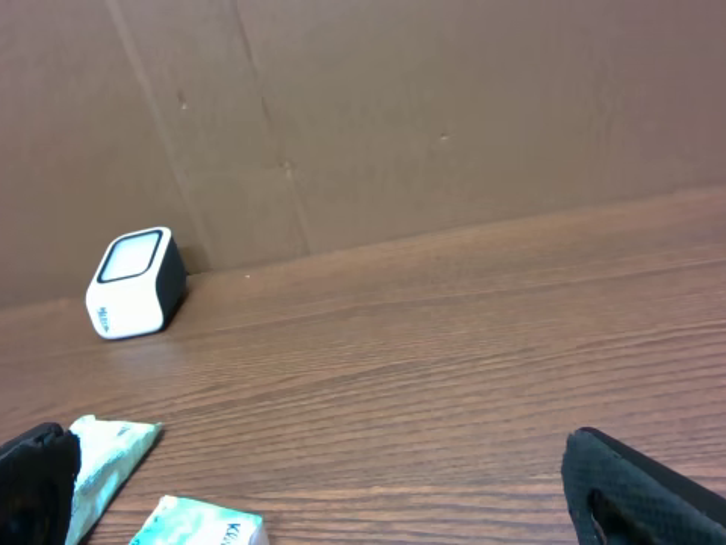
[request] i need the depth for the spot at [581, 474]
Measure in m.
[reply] Roughly 0.092 m.
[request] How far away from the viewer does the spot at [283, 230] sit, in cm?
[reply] Roughly 64.8 cm.
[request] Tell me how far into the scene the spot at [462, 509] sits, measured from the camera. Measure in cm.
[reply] Roughly 28.2 cm.
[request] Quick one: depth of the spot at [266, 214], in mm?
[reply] Roughly 640 mm.
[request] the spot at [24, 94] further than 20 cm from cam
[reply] Yes.
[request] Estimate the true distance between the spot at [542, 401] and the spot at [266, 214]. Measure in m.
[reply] Roughly 0.422 m.
